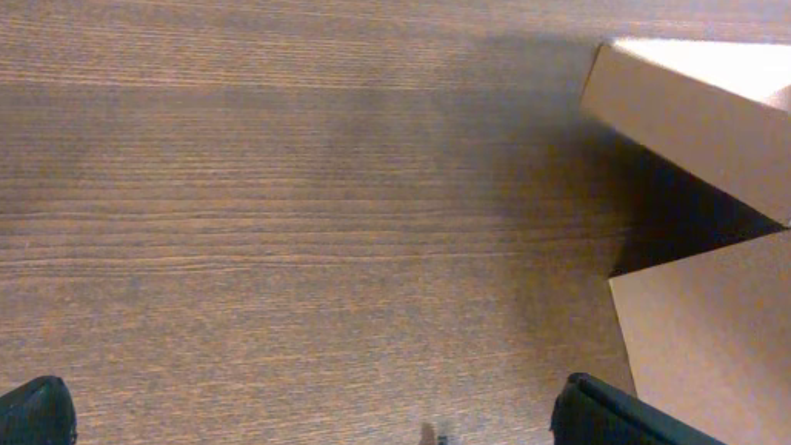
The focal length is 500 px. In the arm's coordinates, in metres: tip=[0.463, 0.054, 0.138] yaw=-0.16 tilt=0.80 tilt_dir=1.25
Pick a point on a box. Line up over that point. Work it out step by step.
Box: pixel (708, 100)
Spot straight below the gripper: (268, 399)
Offset right in the image ≈ 0.180 m
Offset up in the image ≈ 0.124 m
Image right, in the arm's axes = (cos(yaw), sin(yaw)) = (cos(-0.16), sin(-0.16)) = (0.987, -0.159)
Image up, in the arm's axes = (-sin(yaw), cos(yaw)) = (0.159, 0.987)
Move = offset right * image right + offset up * image up = 0.180 * (0.987, -0.159) + 0.124 * (0.159, 0.987) = (0.197, 0.094) m
Target = tip + move = (0.463, 0.054) + (0.197, 0.094) = (0.660, 0.148) m
Length of the move = sqrt(0.197^2 + 0.094^2) = 0.218 m
Already lined up (within 0.02 m)? 0.218 >= 0.02, so no
